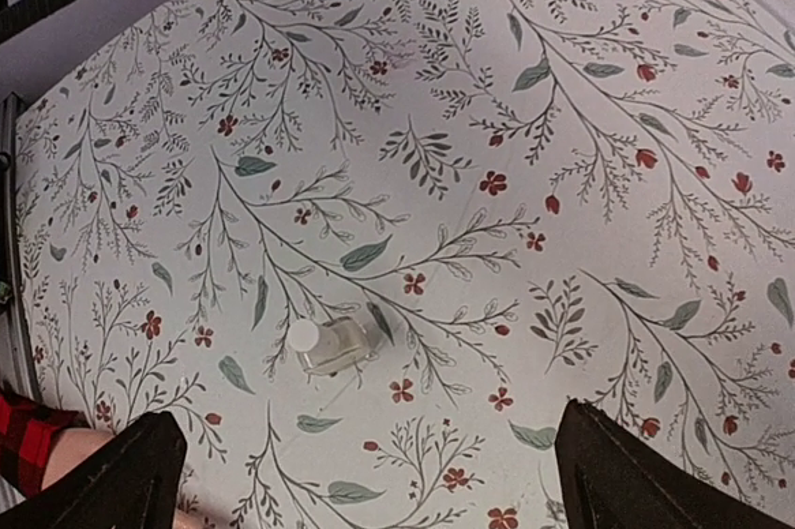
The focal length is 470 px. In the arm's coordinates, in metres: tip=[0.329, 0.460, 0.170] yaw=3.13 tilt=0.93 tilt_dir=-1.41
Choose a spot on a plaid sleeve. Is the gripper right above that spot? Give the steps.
Plaid sleeve: pixel (11, 430)
Where the gripper would land: (433, 429)
Offset right in the picture ≈ -0.285 m
Offset up in the picture ≈ -0.024 m
Picture right, in the arm's axes = (cos(yaw), sin(yaw)) = (cos(3.13), sin(3.13)) = (-1.000, 0.012)
Picture up, in the arm's axes = (-sin(yaw), cos(yaw)) = (-0.012, -1.000)
Move = offset right × picture right + offset up × picture up = -0.285 × (-1.000, 0.012) + (-0.024) × (-0.012, -1.000) = (0.285, 0.021) m
New position = tip + move = (0.329, 0.460) + (0.285, 0.021) = (0.614, 0.481) m
Length of the move = √(0.285² + 0.021²) = 0.286 m
Lined up (within 0.02 m)? 0.286 ≥ 0.02, so no
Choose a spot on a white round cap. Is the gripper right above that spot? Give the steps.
White round cap: pixel (302, 331)
Where the gripper would land: (433, 429)
Offset right in the picture ≈ -0.050 m
Offset up in the picture ≈ 0.046 m
Picture right, in the arm's axes = (cos(yaw), sin(yaw)) = (cos(3.13), sin(3.13)) = (-1.000, 0.012)
Picture up, in the arm's axes = (-sin(yaw), cos(yaw)) = (-0.012, -1.000)
Move = offset right × picture right + offset up × picture up = -0.050 × (-1.000, 0.012) + 0.046 × (-0.012, -1.000) = (0.049, -0.047) m
New position = tip + move = (0.329, 0.460) + (0.049, -0.047) = (0.378, 0.413) m
Length of the move = √(0.049² + (-0.047)²) = 0.068 m
Lined up (within 0.02 m)? 0.068 ≥ 0.02, so no
